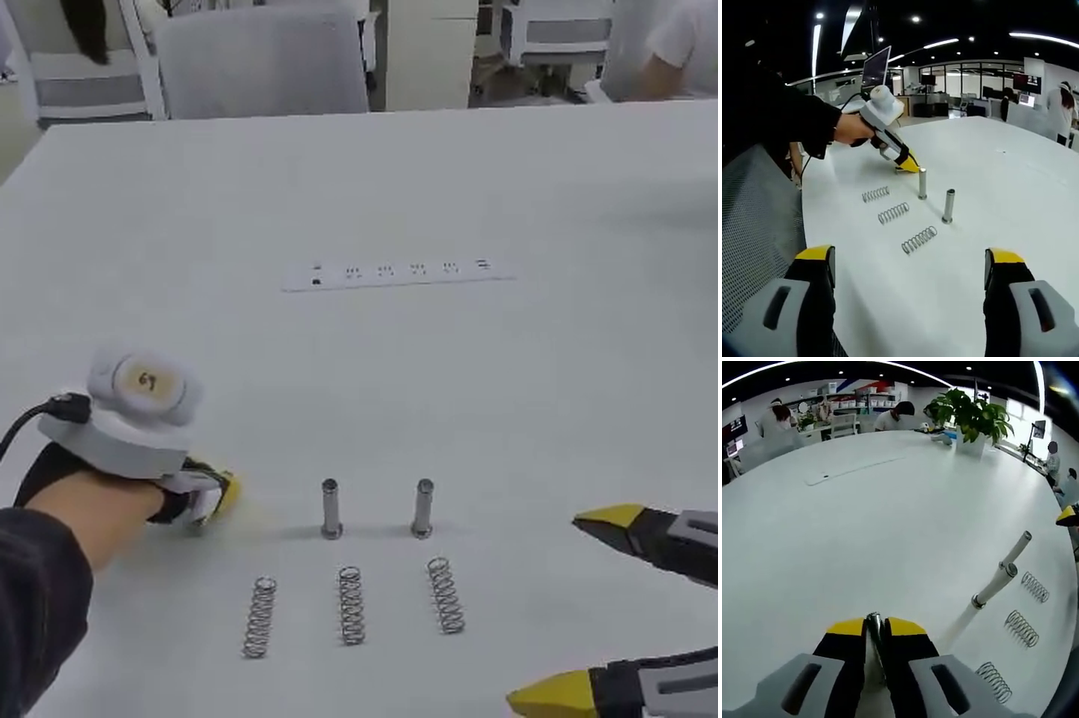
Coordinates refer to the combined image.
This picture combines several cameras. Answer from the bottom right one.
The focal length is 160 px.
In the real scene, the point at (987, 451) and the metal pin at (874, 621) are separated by 1198 mm, point to point.
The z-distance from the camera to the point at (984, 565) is 172 mm.
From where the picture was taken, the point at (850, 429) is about 2275 mm away.
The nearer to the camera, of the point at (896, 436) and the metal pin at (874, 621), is the metal pin at (874, 621).
